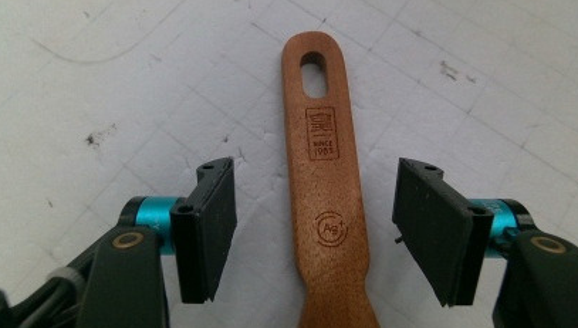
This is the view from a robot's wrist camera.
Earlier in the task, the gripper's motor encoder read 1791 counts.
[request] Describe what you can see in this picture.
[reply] A wooden utensil handle with an oval hole and engraved marks lies on a pale, scuffed surface between two black gripper jaws with teal fittings.
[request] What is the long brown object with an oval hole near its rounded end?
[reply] A wooden utensil handle
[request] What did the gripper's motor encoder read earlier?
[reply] 1791 counts
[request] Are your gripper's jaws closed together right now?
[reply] No, they're open
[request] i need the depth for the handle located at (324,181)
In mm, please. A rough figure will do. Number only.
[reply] 107
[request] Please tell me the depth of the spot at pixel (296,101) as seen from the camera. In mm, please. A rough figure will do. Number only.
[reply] 115
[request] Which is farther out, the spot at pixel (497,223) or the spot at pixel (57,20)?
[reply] spot at pixel (57,20)
